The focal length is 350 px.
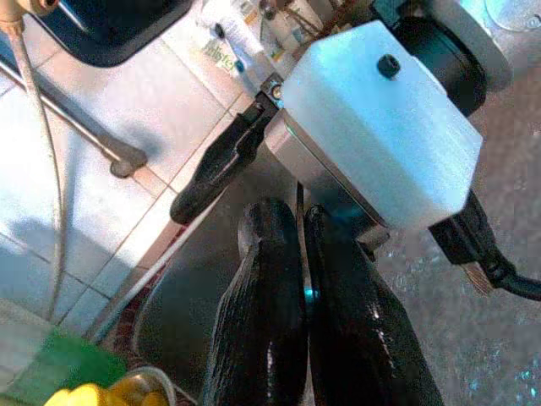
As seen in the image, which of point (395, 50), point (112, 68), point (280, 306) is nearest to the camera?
point (280, 306)

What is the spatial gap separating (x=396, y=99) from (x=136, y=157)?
0.437m

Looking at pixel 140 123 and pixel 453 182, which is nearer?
pixel 453 182

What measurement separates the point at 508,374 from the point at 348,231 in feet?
0.316

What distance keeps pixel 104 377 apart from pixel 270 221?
0.318 m

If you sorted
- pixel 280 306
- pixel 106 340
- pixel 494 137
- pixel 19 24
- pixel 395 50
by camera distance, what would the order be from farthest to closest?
1. pixel 106 340
2. pixel 19 24
3. pixel 494 137
4. pixel 395 50
5. pixel 280 306

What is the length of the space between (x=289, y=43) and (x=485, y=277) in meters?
0.718

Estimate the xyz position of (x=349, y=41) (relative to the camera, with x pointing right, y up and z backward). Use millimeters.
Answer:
(18, 39, -82)

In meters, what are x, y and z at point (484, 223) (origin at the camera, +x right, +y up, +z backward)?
(0.093, -0.010, -0.150)

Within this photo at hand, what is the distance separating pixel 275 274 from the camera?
0.067m

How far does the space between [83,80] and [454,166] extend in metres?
0.541

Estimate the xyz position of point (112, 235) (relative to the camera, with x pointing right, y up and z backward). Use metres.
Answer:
(-0.237, -0.051, -0.498)

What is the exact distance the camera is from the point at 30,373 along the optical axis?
0.280 meters

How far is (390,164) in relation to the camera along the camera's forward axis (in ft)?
0.251

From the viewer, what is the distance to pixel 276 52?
0.631 meters

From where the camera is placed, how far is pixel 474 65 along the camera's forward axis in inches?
4.79

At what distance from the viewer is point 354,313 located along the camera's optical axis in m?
0.061

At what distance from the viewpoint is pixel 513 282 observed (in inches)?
5.49

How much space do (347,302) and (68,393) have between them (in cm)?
29.0

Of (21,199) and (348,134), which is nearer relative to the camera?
(348,134)

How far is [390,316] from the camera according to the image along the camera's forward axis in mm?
62

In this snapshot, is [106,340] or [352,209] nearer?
[352,209]

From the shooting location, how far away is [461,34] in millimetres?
114
